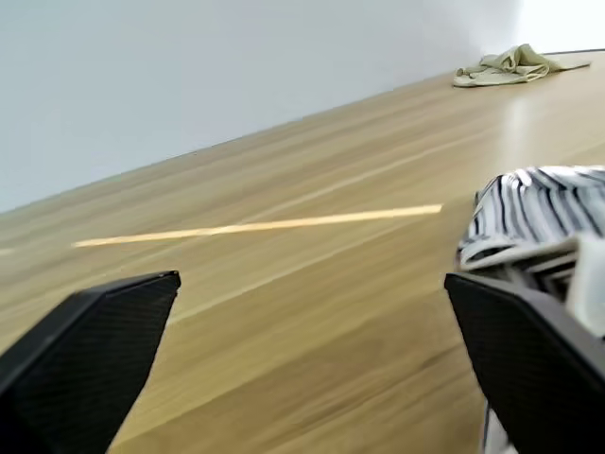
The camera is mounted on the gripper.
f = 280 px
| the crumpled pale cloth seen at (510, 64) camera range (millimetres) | 592 |
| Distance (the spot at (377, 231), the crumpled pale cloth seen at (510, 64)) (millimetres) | 611 |
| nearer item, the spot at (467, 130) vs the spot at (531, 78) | spot at (467, 130) |
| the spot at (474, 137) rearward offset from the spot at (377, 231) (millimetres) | 118 |
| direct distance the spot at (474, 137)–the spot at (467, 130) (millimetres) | 27 |
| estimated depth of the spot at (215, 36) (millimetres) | 496 |
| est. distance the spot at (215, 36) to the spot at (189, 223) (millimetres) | 370 |
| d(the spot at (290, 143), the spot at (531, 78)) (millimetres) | 478 |
